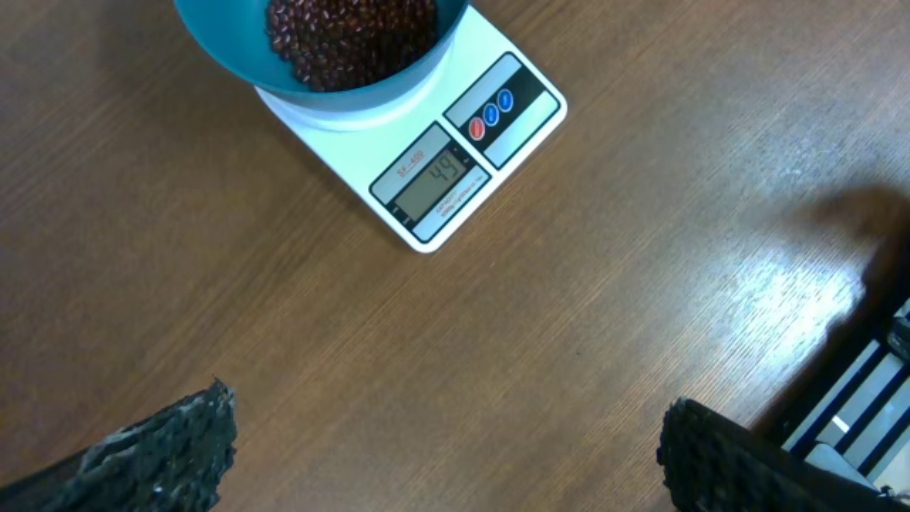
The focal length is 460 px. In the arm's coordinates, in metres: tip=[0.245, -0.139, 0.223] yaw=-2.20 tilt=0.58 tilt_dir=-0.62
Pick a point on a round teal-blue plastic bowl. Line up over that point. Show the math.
Round teal-blue plastic bowl: pixel (225, 22)
Going straight down, the gripper lands at: (455, 345)
Error right in the picture ≈ -0.138 m
Error up in the picture ≈ 0.191 m
Picture right, in the arm's axes = (cos(yaw), sin(yaw)) = (cos(-2.20), sin(-2.20)) = (-0.589, -0.808)
Picture up, in the arm's axes = (-sin(yaw), cos(yaw)) = (0.808, -0.589)
Move = error right · picture right + error up · picture up = -0.138 · (-0.589, -0.808) + 0.191 · (0.808, -0.589) = (0.236, -0.001) m
Goal = tip + move = (0.245, -0.139) + (0.236, -0.001) = (0.481, -0.140) m
Distance to move = √(0.236² + (-0.001)²) = 0.236 m
Lined up already (within 0.02 m)? 0.236 ≥ 0.02, so no
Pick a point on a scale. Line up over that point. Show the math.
Scale: pixel (424, 151)
Going straight down, the gripper lands at: (455, 345)
Error right in the picture ≈ -0.023 m
Error up in the picture ≈ 0.133 m
Picture right, in the arm's axes = (cos(yaw), sin(yaw)) = (cos(-2.20), sin(-2.20)) = (-0.589, -0.808)
Picture up, in the arm's axes = (-sin(yaw), cos(yaw)) = (0.808, -0.589)
Move = error right · picture right + error up · picture up = -0.023 · (-0.589, -0.808) + 0.133 · (0.808, -0.589) = (0.121, -0.060) m
Goal = tip + move = (0.245, -0.139) + (0.121, -0.060) = (0.366, -0.199) m
Distance to move = √(0.121² + (-0.060)²) = 0.135 m
Lined up already (within 0.02 m)? 0.135 ≥ 0.02, so no
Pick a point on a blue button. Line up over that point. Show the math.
Blue button: pixel (504, 98)
Going straight down, the gripper lands at: (455, 345)
Error right in the picture ≈ 0.032 m
Error up in the picture ≈ 0.173 m
Picture right, in the arm's axes = (cos(yaw), sin(yaw)) = (cos(-2.20), sin(-2.20)) = (-0.589, -0.808)
Picture up, in the arm's axes = (-sin(yaw), cos(yaw)) = (0.808, -0.589)
Move = error right · picture right + error up · picture up = 0.032 · (-0.589, -0.808) + 0.173 · (0.808, -0.589) = (0.121, -0.128) m
Goal = tip + move = (0.245, -0.139) + (0.121, -0.128) = (0.366, -0.267) m
Distance to move = √(0.121² + (-0.128)²) = 0.176 m
Lined up already (within 0.02 m)? 0.176 ≥ 0.02, so no
